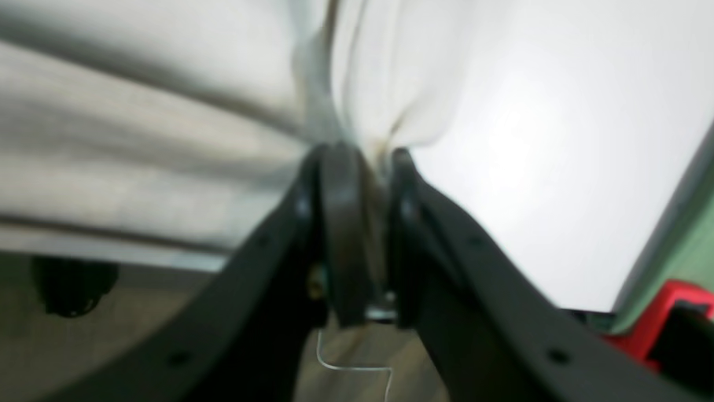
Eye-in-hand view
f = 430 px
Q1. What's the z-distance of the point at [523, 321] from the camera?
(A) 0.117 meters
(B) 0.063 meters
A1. B

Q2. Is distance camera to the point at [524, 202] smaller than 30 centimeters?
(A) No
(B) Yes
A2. B

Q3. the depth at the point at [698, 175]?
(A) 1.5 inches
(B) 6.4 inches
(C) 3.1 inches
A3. B

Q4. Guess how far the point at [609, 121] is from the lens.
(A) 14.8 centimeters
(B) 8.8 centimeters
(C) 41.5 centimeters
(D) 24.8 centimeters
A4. A

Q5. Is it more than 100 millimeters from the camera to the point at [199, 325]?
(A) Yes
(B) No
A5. B

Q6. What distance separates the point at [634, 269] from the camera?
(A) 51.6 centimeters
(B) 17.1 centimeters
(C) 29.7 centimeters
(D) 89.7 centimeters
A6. B

